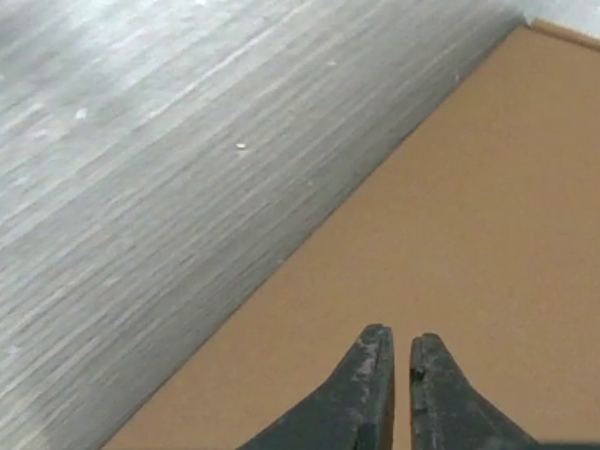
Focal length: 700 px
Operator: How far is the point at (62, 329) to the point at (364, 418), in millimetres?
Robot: They're about 168 millimetres apart.
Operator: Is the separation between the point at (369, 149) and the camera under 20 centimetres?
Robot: Nope
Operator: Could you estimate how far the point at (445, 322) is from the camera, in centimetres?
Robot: It's 23.0 centimetres away.
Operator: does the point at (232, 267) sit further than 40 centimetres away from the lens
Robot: Nope
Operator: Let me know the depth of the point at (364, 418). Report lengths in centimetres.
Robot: It's about 9.0 centimetres away.
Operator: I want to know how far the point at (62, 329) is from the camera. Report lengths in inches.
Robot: The camera is 9.3 inches from the point at (62, 329).
